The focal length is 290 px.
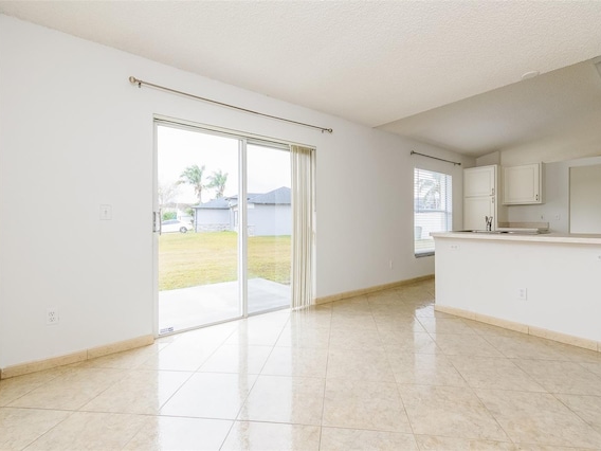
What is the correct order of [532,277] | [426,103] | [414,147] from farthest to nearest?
[414,147], [426,103], [532,277]

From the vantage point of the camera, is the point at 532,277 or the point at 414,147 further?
the point at 414,147

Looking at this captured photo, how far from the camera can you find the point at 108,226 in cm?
251

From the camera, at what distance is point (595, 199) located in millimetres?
6377

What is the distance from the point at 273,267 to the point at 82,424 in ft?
7.57

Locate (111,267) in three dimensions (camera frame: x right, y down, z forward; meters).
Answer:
(-1.61, 0.36, 2.52)

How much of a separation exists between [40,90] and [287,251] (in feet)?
8.94

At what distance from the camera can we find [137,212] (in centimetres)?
265

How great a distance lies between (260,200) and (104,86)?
71.5 inches

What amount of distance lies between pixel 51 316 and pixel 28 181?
3.36 ft

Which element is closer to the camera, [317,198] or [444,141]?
[317,198]

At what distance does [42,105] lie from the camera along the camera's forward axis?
7.33 ft

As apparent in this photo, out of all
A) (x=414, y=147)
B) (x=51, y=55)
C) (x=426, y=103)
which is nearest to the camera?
(x=51, y=55)

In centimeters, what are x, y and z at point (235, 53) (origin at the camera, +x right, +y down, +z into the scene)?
(-56, -150, 254)

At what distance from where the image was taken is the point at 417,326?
10.1ft

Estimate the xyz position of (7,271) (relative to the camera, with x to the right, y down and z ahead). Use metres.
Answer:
(-2.08, 0.33, 2.12)

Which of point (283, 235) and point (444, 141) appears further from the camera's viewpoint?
point (444, 141)

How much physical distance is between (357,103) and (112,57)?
8.42ft

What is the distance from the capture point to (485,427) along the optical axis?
1.51 meters

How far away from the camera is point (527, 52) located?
244cm

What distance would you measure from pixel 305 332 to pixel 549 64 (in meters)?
3.46

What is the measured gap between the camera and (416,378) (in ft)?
6.62

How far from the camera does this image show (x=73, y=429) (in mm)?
1588
